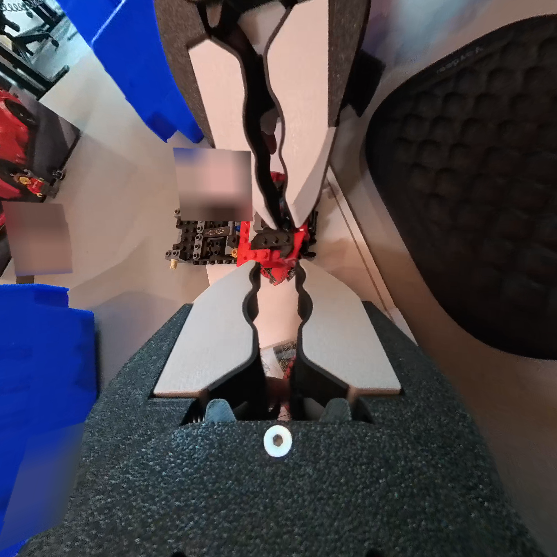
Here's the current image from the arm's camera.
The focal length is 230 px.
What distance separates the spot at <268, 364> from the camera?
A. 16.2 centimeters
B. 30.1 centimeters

A

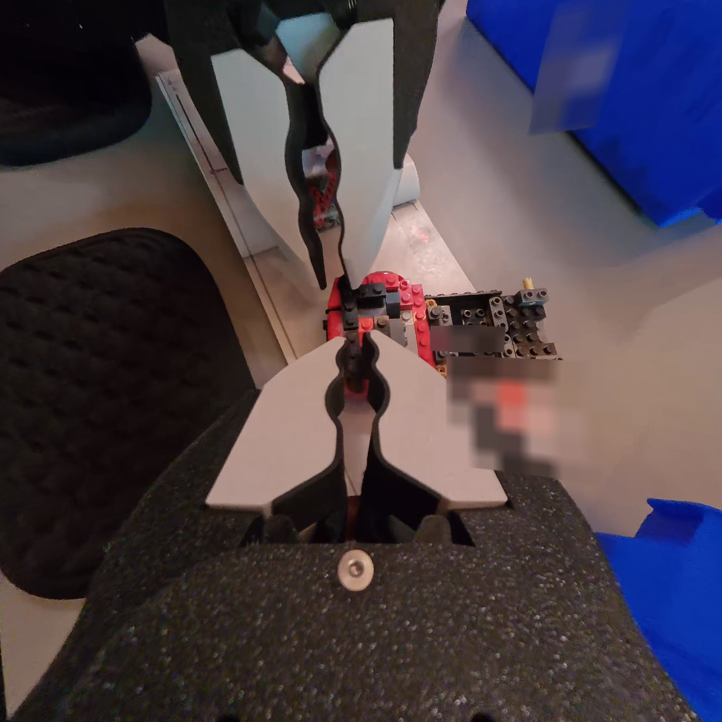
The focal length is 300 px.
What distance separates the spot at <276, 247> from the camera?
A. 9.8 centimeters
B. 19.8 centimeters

B

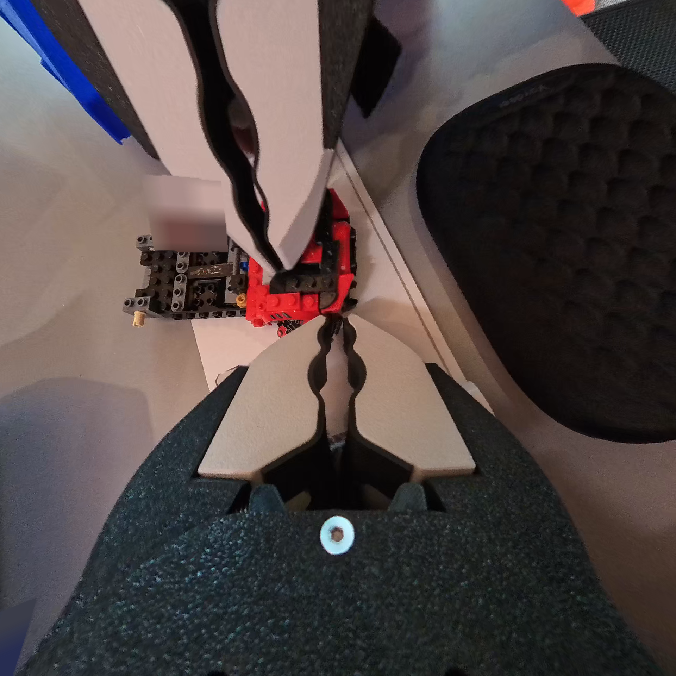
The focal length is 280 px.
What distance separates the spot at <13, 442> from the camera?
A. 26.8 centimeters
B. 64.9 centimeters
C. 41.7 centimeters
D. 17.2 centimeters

D

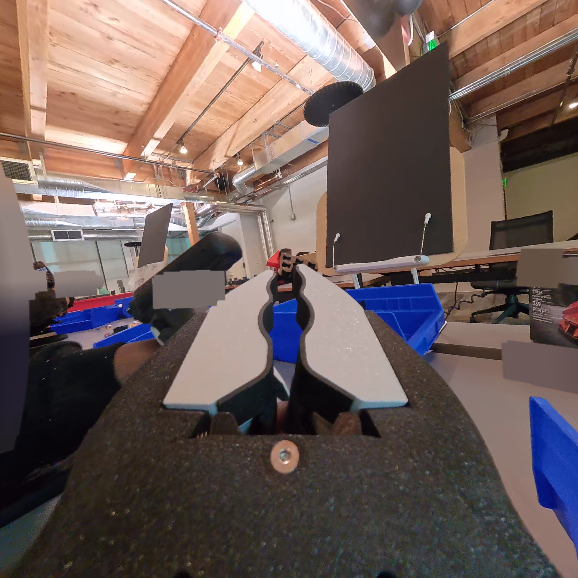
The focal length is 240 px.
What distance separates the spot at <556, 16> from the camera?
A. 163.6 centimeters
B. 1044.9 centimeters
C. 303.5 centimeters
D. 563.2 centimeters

C

